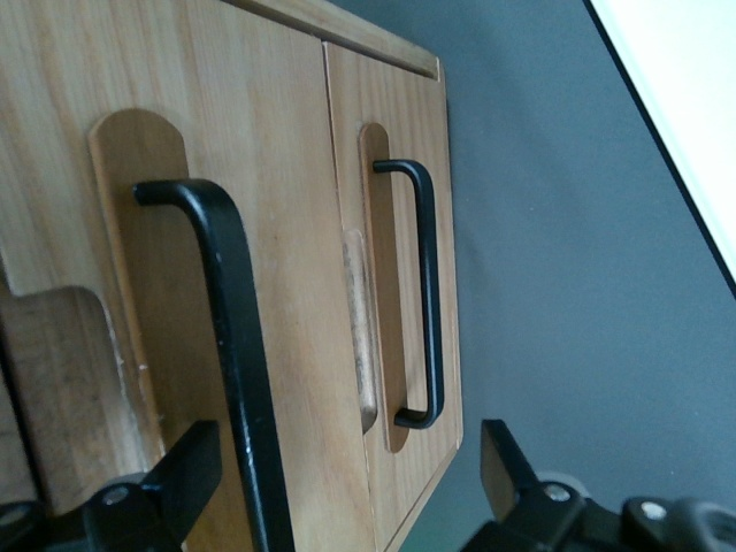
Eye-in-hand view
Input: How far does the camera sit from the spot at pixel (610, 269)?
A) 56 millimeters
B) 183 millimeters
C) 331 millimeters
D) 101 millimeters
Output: C
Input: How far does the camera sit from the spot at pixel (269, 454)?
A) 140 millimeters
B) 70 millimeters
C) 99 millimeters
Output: A
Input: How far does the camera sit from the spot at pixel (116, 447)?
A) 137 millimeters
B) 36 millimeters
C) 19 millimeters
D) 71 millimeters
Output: A
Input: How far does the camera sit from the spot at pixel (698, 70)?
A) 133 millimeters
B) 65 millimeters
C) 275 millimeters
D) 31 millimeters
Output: C
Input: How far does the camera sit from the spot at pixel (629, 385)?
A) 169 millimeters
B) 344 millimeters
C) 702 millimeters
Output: B
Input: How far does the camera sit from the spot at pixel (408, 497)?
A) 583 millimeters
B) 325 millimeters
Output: B
